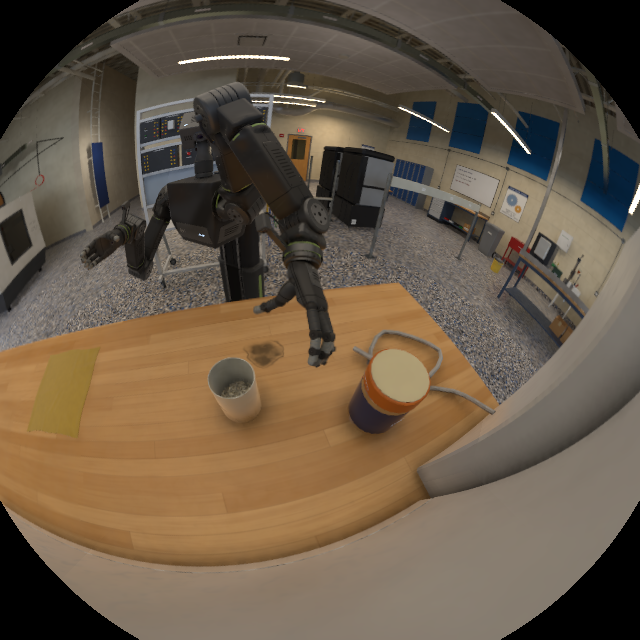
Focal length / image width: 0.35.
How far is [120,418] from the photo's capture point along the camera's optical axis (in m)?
0.31

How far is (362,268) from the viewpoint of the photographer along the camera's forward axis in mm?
2835

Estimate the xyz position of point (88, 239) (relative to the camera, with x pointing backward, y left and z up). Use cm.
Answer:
(-316.8, 598.7, 208.2)

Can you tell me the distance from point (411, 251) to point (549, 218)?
177.66 inches

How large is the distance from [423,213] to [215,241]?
8.30m

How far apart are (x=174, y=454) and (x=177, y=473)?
3.8 centimetres

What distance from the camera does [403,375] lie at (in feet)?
1.06

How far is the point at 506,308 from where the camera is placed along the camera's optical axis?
9.072 ft

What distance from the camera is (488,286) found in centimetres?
321.7

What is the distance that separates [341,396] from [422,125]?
1028.5cm

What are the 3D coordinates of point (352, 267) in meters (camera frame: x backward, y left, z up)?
(-2.817, -0.425, 0.686)

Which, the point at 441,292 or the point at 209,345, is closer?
the point at 209,345

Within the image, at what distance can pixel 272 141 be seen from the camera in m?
0.27

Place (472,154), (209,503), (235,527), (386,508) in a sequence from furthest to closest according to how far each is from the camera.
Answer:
(472,154), (386,508), (209,503), (235,527)

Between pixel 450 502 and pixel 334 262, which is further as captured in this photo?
pixel 334 262

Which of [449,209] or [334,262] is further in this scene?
[449,209]

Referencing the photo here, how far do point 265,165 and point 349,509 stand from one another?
57.5 cm

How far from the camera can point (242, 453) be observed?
33.3 cm

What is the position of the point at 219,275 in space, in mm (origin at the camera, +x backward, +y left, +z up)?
(-2352, 1166, 516)

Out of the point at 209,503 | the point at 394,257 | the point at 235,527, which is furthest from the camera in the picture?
the point at 394,257

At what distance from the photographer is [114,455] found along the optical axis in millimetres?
247

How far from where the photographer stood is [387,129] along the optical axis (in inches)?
290.11

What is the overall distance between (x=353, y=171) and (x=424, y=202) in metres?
5.54
